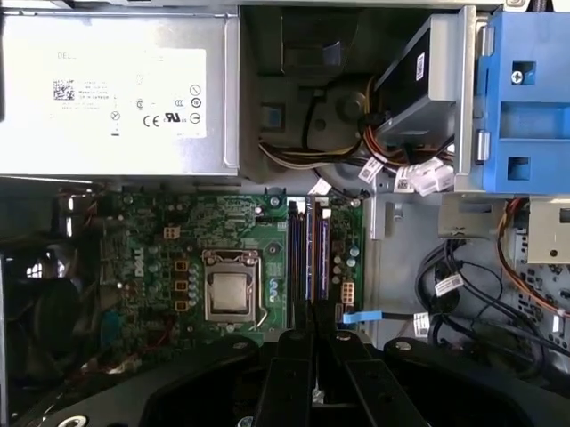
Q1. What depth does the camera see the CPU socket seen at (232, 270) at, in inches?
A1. 12.5

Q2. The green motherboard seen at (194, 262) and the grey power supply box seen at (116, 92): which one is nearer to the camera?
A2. grey power supply box

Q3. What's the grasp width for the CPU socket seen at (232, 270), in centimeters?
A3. 4.9

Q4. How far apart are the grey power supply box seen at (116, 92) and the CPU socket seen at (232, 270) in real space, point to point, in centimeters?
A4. 18.5

